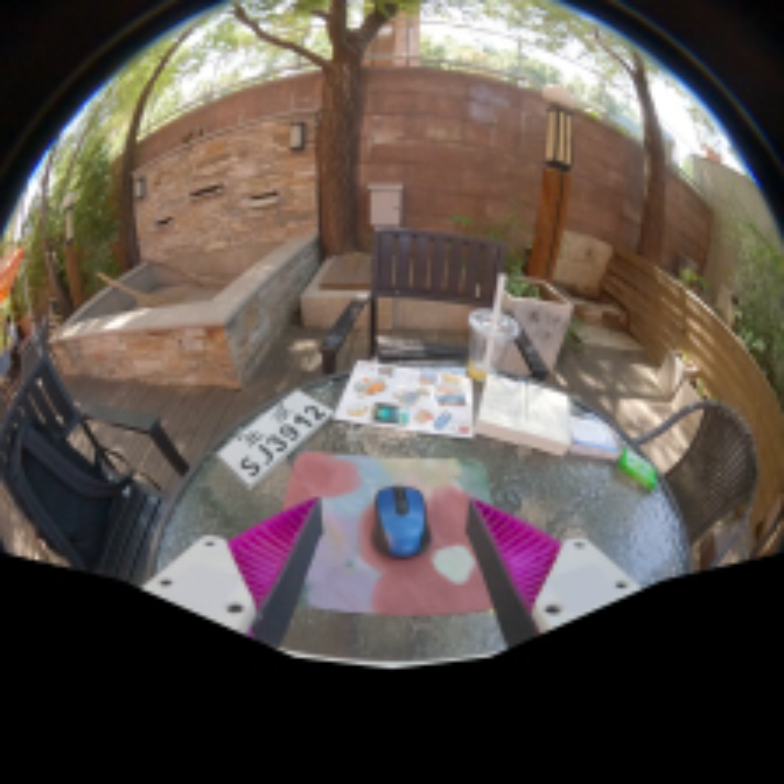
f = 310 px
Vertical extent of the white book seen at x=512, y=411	3.0 centimetres
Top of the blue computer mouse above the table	3.6 centimetres
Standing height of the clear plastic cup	10.8 centimetres
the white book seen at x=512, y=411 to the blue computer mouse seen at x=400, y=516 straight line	24.6 centimetres
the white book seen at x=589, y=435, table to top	2.1 centimetres
